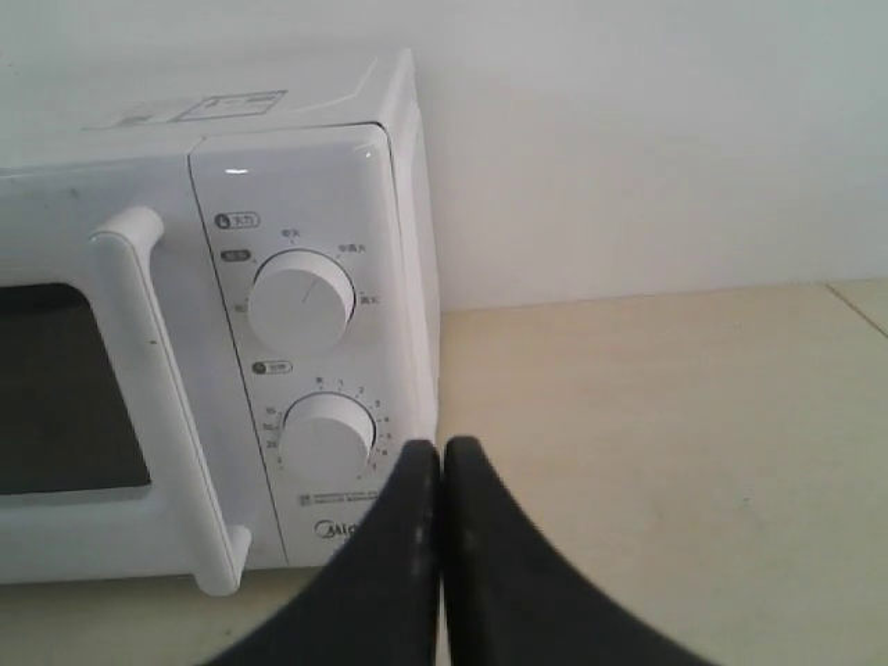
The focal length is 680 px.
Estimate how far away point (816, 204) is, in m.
0.620
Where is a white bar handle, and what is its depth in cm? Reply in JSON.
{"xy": [121, 243], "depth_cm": 26.1}
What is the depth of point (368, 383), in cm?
32.8
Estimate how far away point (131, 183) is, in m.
0.284
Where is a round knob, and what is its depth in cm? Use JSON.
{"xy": [300, 305], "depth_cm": 29.2}
